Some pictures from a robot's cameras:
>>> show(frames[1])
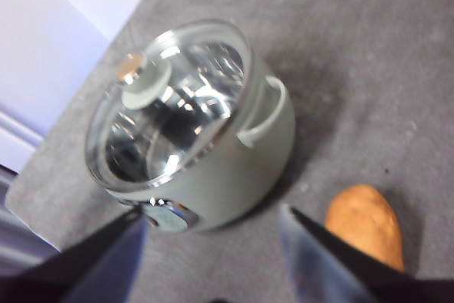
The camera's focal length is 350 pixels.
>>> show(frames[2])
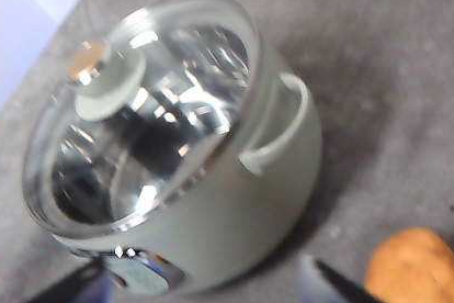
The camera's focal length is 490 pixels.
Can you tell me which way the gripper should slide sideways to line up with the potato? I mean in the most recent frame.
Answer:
right
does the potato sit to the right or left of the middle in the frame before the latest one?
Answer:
right
